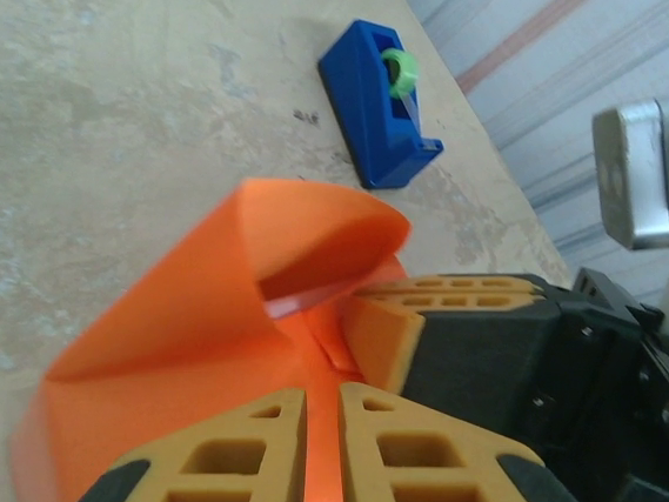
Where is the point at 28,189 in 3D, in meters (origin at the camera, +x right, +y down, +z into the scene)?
(-0.181, -0.036, 0.261)

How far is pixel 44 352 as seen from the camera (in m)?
0.24

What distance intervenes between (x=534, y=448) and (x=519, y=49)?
26.04 inches

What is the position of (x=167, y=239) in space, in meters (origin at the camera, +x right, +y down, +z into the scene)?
(-0.112, -0.008, 0.304)

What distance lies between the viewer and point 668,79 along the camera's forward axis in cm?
56.9

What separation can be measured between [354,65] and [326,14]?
0.440 ft

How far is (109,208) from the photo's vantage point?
0.942 ft

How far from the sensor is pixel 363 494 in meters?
0.06

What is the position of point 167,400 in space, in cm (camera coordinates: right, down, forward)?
(-4.2, 3.8, 11.5)

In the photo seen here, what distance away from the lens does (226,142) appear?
14.33 inches

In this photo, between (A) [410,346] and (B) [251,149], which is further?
(B) [251,149]

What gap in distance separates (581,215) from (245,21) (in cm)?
54.2

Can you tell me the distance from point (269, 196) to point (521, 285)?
0.340 feet

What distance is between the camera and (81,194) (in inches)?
10.99

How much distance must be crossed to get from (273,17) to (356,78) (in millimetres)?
117

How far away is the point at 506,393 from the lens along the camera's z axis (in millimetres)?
137

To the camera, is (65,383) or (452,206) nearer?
(65,383)

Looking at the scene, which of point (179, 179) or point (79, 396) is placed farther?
point (179, 179)

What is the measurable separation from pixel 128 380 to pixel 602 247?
0.72 metres

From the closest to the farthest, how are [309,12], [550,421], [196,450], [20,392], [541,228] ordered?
[196,450], [550,421], [20,392], [309,12], [541,228]

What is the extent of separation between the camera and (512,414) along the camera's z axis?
0.454 ft

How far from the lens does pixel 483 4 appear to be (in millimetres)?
673

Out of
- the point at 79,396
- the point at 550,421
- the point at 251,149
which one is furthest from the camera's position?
the point at 251,149
